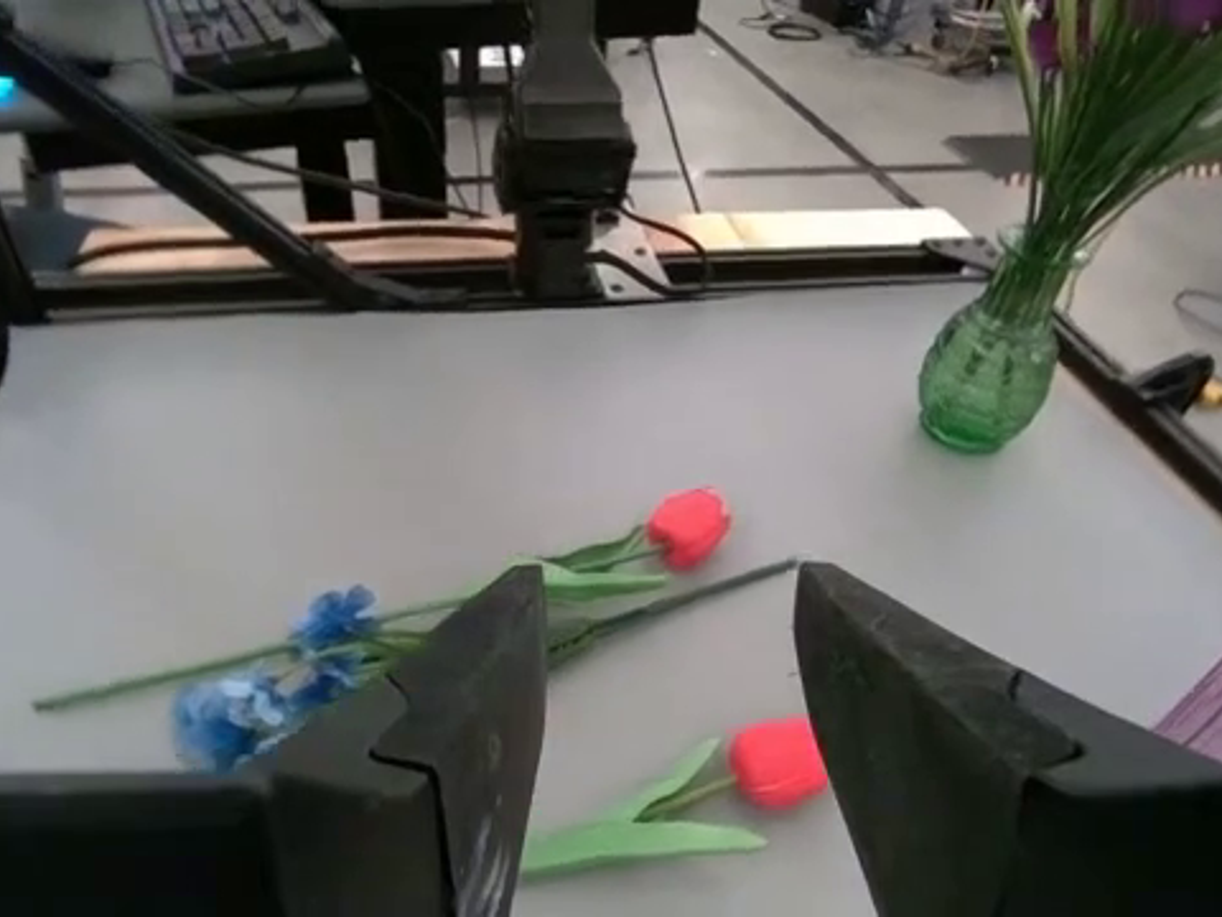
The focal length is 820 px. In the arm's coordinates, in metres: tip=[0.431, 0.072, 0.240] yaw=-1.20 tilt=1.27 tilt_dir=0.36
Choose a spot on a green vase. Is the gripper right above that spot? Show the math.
Green vase: at (986, 375)
Spot straight below the gripper: below the picture
Error right in the picture: about 0.226 m
Error up in the picture: about 0.341 m
Picture right, in the arm's axes = (cos(yaw), sin(yaw)) = (cos(-1.20), sin(-1.20)) = (0.362, -0.932)
Picture up, in the arm's axes = (-sin(yaw), cos(yaw)) = (0.932, 0.362)
Move = error right * picture right + error up * picture up = 0.226 * (0.362, -0.932) + 0.341 * (0.932, 0.362) = (0.400, -0.087) m
New position = tip + move = (0.431, 0.072) + (0.400, -0.087) = (0.831, -0.015) m
Distance to move = sqrt(0.400^2 + (-0.087)^2) = 0.409 m
Lined up (within 0.02 m)? 0.409 >= 0.02, so no
